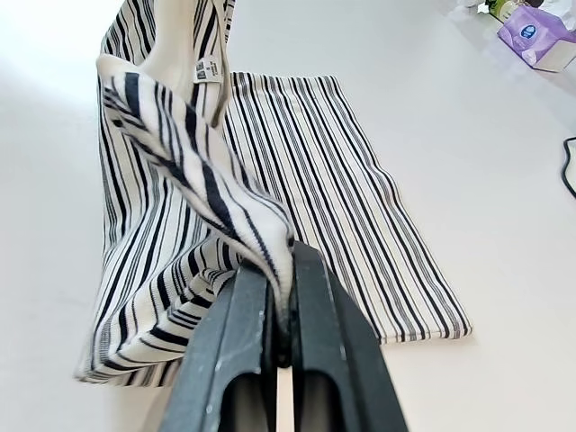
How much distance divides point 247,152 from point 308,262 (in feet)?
0.707

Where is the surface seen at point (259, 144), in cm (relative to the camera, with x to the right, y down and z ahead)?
(-2.8, -8.8, 27.5)

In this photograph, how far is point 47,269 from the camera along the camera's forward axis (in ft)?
0.599

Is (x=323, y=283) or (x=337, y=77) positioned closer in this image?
(x=323, y=283)

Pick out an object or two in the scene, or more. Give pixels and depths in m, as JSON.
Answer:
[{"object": "purple tissue pack", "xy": [538, 37], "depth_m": 0.515}]

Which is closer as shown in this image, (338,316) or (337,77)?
(338,316)

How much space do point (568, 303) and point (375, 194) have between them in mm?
222

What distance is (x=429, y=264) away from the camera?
0.821 ft

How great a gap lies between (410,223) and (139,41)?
0.846 ft

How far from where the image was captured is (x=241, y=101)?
0.304 meters

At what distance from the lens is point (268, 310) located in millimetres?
63

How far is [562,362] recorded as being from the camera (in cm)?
23.7

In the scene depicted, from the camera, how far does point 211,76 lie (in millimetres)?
144

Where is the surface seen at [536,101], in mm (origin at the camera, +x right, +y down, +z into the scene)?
(436, -228, 470)

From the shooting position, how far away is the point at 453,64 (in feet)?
1.531

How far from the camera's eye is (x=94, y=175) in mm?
224

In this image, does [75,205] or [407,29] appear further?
[407,29]

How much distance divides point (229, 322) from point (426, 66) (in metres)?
0.534
